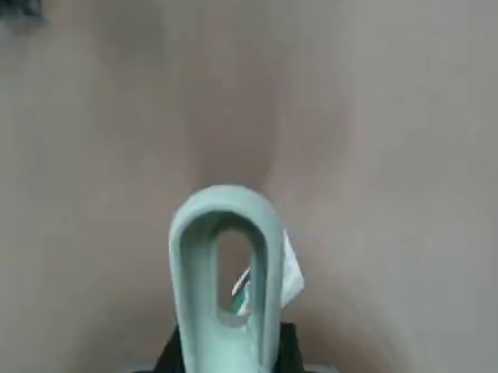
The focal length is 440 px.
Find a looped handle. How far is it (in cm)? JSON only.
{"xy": [230, 353], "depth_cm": 15.4}
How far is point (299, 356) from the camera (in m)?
0.127
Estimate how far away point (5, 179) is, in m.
0.262
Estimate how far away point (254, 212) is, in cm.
12.7
